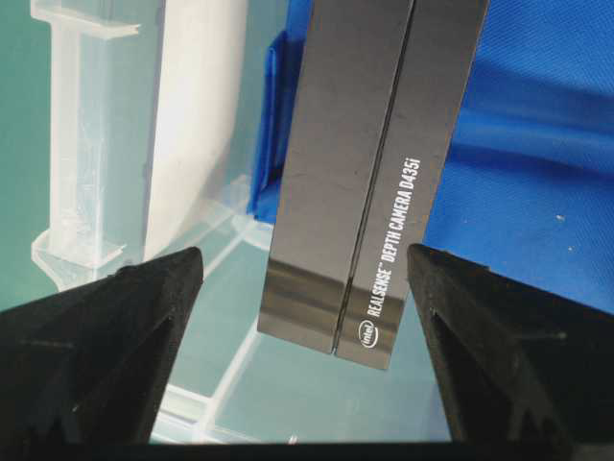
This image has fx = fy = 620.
Is point x=326, y=124 farther from the camera than point x=532, y=204?
A: No
B: Yes
Answer: A
Point x=373, y=25 — depth?
A: 29.3 cm
B: 18.7 cm
C: 11.9 cm
Answer: B
In the actual world, point x=532, y=204 is how far from point x=326, y=124?
A: 12.6 cm
B: 26.6 cm
Answer: A
